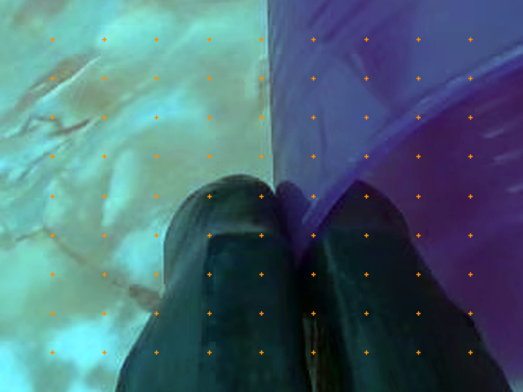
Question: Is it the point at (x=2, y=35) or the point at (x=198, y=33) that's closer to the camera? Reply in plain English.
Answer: Of the point at (x=2, y=35) and the point at (x=198, y=33), the shallower in depth is the point at (x=198, y=33).

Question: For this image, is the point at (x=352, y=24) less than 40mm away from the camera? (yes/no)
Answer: No

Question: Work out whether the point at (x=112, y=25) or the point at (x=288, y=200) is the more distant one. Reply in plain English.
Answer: Between the point at (x=112, y=25) and the point at (x=288, y=200), the object deeper in the scene is the point at (x=112, y=25).

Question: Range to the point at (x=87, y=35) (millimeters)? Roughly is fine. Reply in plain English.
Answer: The distance between the camera and the point at (x=87, y=35) comes out to 225mm.

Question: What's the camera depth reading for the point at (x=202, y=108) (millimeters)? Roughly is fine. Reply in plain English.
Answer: The distance between the camera and the point at (x=202, y=108) comes out to 185mm.

